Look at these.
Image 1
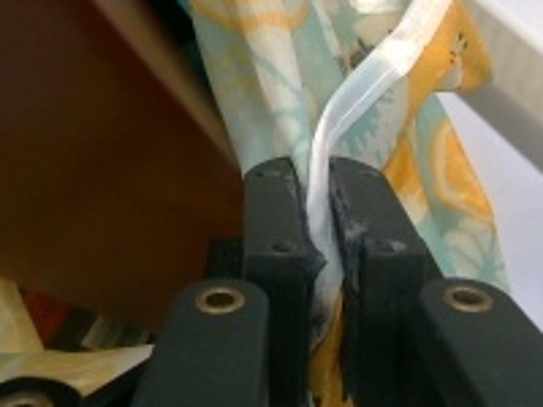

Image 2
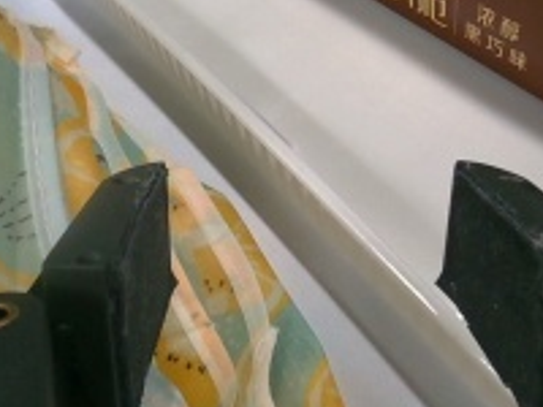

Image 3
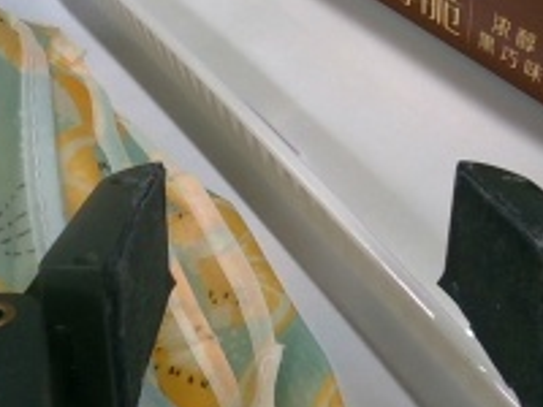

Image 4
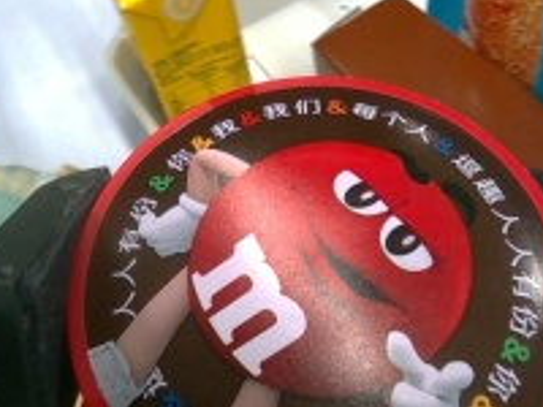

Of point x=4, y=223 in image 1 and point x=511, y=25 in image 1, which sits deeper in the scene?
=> point x=511, y=25 in image 1
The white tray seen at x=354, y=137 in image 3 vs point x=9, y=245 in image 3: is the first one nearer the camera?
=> no
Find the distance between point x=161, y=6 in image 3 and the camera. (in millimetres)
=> approx. 251 mm
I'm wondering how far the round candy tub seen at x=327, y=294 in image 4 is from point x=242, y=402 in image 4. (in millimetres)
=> approx. 17 mm
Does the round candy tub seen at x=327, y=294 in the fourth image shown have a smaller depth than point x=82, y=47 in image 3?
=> yes
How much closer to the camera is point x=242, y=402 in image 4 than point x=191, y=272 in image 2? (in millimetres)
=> 98 mm
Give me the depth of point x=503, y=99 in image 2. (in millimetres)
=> approx. 197 mm
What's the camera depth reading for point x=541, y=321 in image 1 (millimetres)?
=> approx. 183 mm
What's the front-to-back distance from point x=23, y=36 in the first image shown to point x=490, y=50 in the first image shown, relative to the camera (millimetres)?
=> approx. 130 mm
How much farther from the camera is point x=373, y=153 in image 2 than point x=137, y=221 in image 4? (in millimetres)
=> 115 mm
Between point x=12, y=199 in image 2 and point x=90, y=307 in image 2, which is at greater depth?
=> point x=12, y=199 in image 2
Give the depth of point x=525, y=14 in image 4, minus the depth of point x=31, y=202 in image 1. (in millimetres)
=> 112 mm
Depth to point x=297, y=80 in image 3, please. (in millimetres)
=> approx. 217 mm
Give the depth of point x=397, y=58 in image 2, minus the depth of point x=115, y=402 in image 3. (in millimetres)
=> 141 mm
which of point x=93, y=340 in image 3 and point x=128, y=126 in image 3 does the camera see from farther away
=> point x=128, y=126 in image 3
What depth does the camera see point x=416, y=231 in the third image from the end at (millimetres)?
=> approx. 181 mm
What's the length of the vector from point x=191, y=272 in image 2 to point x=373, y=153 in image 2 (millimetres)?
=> approx. 73 mm
